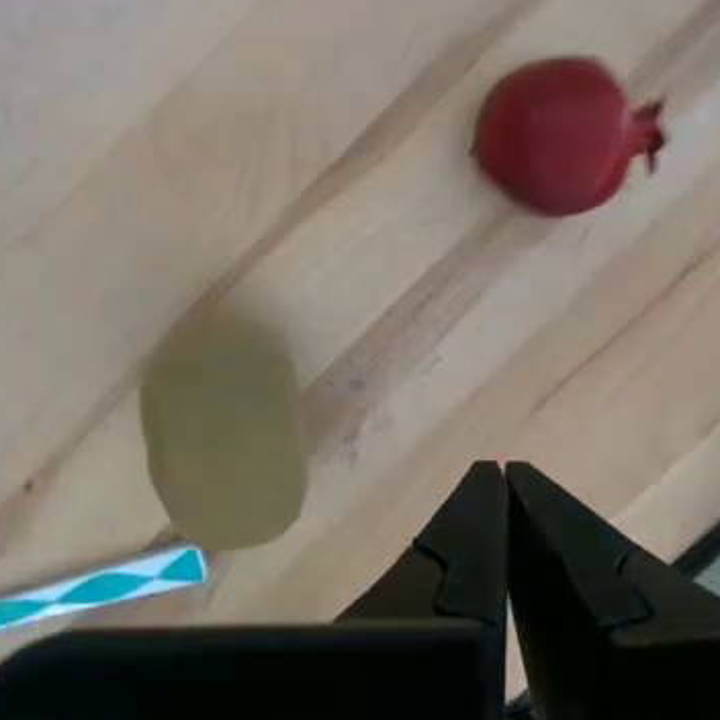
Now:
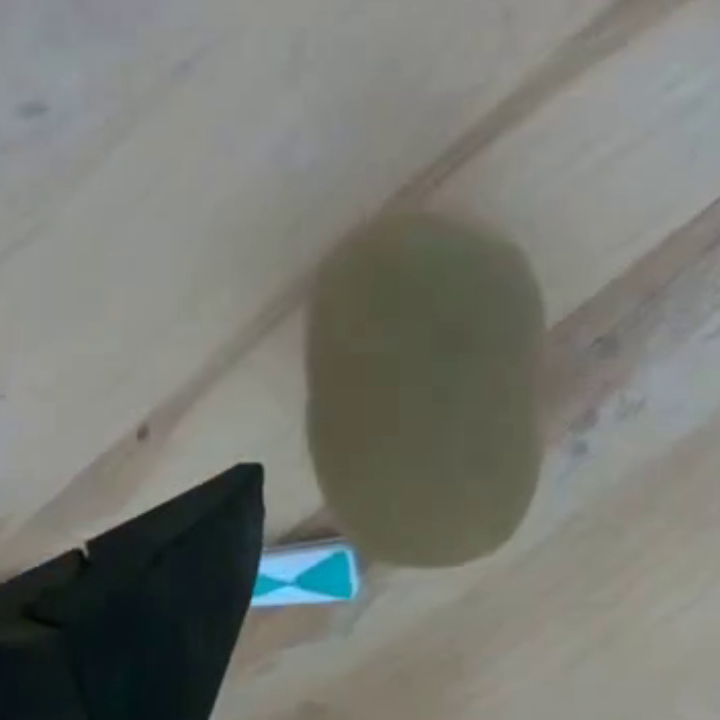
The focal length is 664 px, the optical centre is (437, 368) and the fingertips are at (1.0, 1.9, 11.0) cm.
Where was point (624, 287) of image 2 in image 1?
[361, 346]
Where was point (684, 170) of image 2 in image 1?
[386, 270]
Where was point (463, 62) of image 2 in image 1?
[223, 222]
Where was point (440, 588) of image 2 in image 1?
[271, 561]
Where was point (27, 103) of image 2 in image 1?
out of view
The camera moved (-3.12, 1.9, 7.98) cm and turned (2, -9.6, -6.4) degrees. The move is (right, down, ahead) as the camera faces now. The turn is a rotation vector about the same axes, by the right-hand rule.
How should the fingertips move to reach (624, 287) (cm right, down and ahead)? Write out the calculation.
Same point in image 1: (361, 346)
Lens distortion: small
Corrected for the turn = (361, 346) rotated by (-2, 9.6, 6.4) degrees = (474, 367)
Parallax in x = 474 - 624 = -150 px
Pixels from centre = 474 - 437 = 37 px
Depth = (focal length * move right - pixels from centre * move ahead) / parallax = (664 * (-3.12) - 37 * 7.98) / (-150) = (-2071.68 - 295.26) / (-150) = -2366.94 / (-150) = 15.8 cm
Right of the camera = (x - centre x) * depth / focal length = (624 - 437) * 15.8 / 664 = 4.4 cm
Down from the camera = (y - centre y) * depth / focal length = (287 - 368) * 15.8 / 664 = -1.9 cm
From the fingertips = (right, down, depth) - fingertips = (4.4, -1.9, 15.8) - (1.0, 1.9, 11.0) = (3.4, -3.8, 4.8) cm
Between the fingers? no
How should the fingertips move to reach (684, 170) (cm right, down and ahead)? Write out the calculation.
Same point in image 1: (386, 270)
Lens distortion: small
Corrected for the turn = (386, 270) rotated by (-2, 9.6, 6.4) degrees = (507, 295)
Parallax in x = 507 - 684 = -177 px
Pixels from centre = 507 - 437 = 70 px
Depth = (focal length * move right - pixels from centre * move ahead) / parallax = (664 * (-3.12) - 70 * 7.98) / (-177) = (-2071.68 - 558.6) / (-177) = -2630.28 / (-177) = 14.9 cm
Right of the camera = (x - centre x) * depth / focal length = (684 - 437) * 14.9 / 664 = 5.5 cm
Down from the camera = (y - centre y) * depth / focal length = (170 - 368) * 14.9 / 664 = -4.4 cm
From the fingertips = (right, down, depth) - fingertips = (5.5, -4.4, 14.9) - (1.0, 1.9, 11.0) = (4.5, -6.3, 3.9) cm
Between the fingers? no
